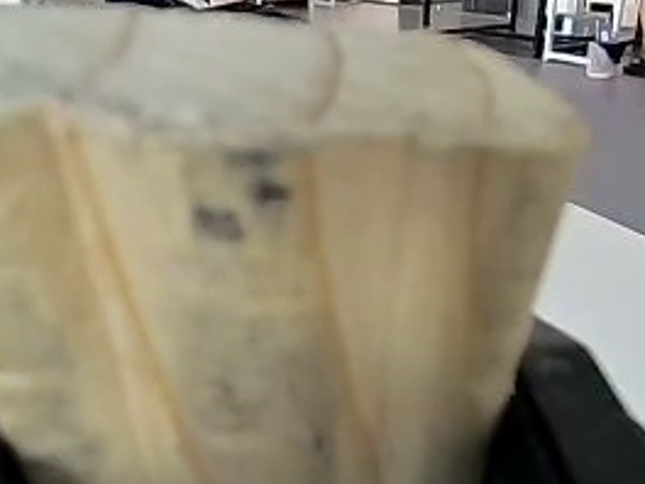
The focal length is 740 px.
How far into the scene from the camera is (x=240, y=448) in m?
0.063

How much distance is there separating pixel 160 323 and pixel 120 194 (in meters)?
0.011

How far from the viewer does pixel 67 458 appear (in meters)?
0.064

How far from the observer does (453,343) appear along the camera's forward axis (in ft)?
0.203

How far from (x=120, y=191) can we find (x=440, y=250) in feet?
0.081

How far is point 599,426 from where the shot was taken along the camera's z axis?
66mm

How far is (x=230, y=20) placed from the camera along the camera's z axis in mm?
63

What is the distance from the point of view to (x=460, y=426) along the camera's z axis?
2.64 inches

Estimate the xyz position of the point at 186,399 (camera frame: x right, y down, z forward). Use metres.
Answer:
(-0.011, 0.013, 0.061)

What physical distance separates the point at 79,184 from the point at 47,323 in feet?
0.040

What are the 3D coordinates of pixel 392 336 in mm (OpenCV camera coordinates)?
(6, 8, 60)

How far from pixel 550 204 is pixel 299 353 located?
0.023 meters

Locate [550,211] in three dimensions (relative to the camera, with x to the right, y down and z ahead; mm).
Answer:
(18, -2, 59)

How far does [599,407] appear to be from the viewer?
68 millimetres

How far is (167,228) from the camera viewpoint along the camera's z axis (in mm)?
55

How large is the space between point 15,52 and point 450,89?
0.112ft

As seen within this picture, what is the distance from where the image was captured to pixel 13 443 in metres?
0.064
